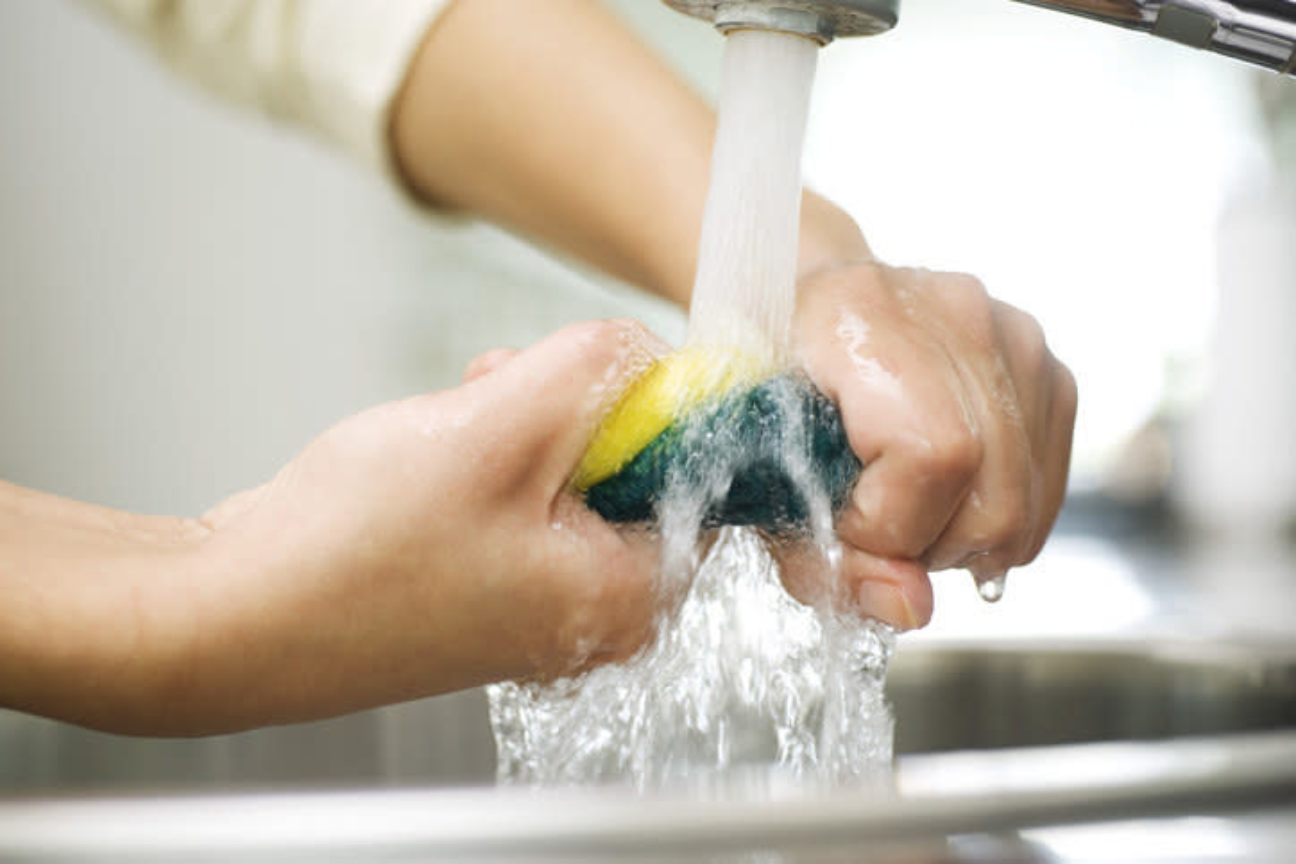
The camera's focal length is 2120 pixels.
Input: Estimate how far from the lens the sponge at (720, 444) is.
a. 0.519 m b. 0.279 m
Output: a
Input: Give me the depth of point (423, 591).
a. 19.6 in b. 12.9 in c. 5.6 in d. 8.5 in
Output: a
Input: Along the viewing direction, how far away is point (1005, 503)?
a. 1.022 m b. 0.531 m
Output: b
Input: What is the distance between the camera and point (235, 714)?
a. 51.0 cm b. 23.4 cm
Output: a
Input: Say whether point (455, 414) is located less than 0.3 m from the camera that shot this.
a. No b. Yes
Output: a
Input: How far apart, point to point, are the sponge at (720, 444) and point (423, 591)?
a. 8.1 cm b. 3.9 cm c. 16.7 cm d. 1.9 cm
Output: a
